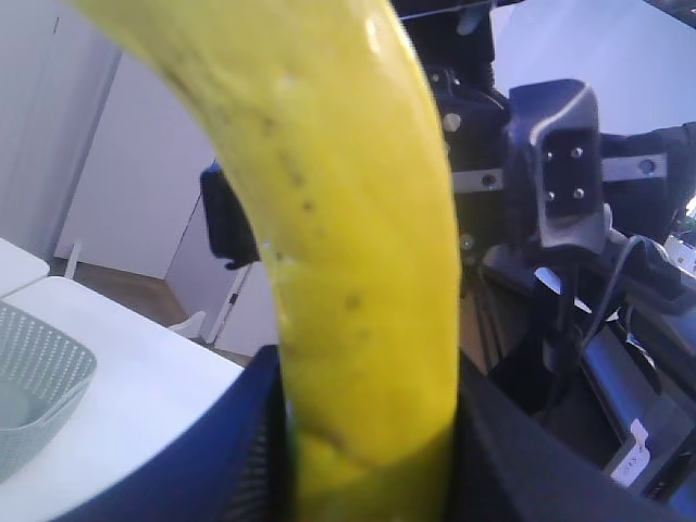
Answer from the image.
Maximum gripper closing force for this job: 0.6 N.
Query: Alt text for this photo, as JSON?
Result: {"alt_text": "A yellow banana close to the camera, with a white table, a basket and black robot parts behind it."}
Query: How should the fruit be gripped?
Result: Grip it gently around the middle so that it doesn't bruise.
Query: Between the banana at x=359, y=272 and the point at x=11, y=239, what's the distance?
Result: about 193.8 centimeters
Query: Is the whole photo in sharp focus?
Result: No, the things closest to the camera are blurry while the background is clearer.
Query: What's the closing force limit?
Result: 0.6 N
